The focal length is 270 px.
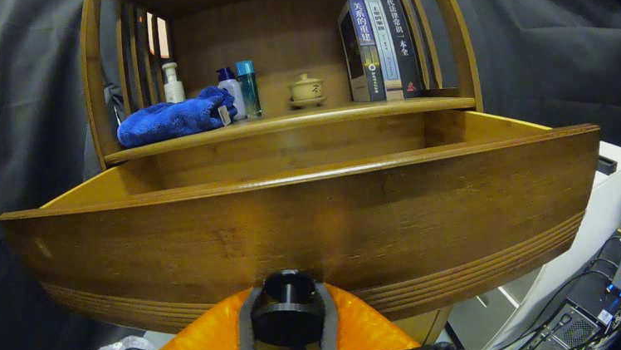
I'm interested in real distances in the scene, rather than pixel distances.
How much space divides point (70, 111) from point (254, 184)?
1254 mm

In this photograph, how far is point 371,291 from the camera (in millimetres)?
146

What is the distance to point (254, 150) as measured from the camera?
0.421 metres

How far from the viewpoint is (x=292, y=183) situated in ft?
0.394

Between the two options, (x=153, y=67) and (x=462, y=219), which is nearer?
(x=462, y=219)

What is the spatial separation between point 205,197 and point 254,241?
0.035 meters

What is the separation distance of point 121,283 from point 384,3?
2.032ft

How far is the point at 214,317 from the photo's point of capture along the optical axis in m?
0.098

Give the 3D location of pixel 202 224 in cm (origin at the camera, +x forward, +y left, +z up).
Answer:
(12.4, 5.3, -2.8)

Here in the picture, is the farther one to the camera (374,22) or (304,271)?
(374,22)

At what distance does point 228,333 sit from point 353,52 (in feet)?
1.925

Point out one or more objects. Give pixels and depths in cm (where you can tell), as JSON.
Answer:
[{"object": "wooden drawer", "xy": [296, 225], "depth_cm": 12.8}, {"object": "blue towel", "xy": [173, 120], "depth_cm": 36.0}, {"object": "white pump bottle", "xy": [173, 83], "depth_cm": 54.6}, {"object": "white cabinet", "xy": [584, 236]}, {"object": "small ceramic cup", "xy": [306, 91], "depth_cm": 58.9}, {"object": "countertop", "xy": [330, 112], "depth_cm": 33.3}]

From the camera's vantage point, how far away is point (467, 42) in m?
0.294

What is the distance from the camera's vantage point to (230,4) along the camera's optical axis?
1.935 feet

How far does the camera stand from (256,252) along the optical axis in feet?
0.431

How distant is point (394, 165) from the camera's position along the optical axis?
12.1 cm

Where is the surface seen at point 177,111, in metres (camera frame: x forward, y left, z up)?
(0.359, 0.195, 0.109)
